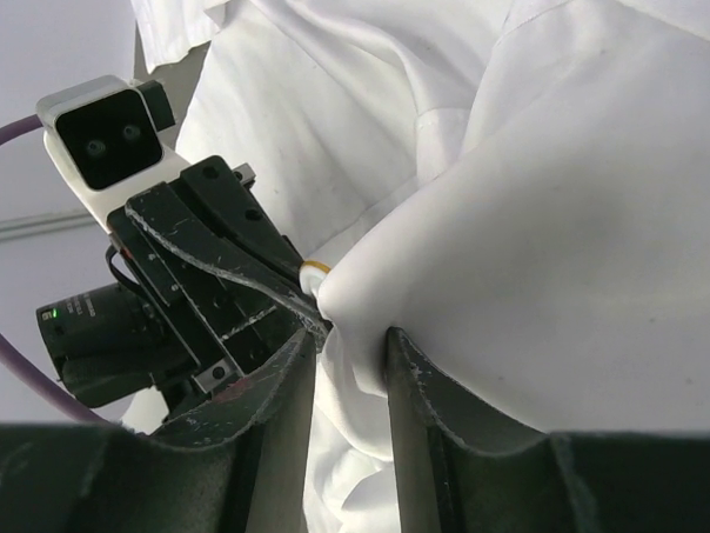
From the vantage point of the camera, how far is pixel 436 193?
0.457 feet

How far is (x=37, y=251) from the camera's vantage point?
944 mm

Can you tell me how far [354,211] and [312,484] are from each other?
31.3 cm

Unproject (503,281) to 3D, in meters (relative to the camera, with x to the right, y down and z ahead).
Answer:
(0.049, 0.005, 0.150)

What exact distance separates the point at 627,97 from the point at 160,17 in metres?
0.476

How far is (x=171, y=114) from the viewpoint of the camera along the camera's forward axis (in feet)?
0.782

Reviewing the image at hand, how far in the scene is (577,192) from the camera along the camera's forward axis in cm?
13.8

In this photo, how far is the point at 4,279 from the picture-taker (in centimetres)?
90.3

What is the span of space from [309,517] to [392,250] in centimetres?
45.0

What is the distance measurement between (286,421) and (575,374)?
11.1 cm

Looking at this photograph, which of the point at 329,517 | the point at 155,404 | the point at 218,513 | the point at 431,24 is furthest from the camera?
the point at 329,517

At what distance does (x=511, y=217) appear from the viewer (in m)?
0.143

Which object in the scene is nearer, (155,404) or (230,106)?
(155,404)

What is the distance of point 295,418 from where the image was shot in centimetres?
9.3

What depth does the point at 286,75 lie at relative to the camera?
11.73 inches

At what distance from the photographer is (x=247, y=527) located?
2.38 inches

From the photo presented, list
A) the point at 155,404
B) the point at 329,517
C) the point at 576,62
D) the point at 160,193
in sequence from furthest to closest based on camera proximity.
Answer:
the point at 329,517 → the point at 155,404 → the point at 160,193 → the point at 576,62

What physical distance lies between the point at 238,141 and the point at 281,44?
0.117 metres

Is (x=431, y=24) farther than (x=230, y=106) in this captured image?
No

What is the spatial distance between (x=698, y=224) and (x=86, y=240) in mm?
1096

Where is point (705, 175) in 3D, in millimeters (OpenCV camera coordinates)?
(95, -25, 123)

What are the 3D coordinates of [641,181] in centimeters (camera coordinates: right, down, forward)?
(8.3, -2.5, 13.2)

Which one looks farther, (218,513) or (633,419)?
(633,419)
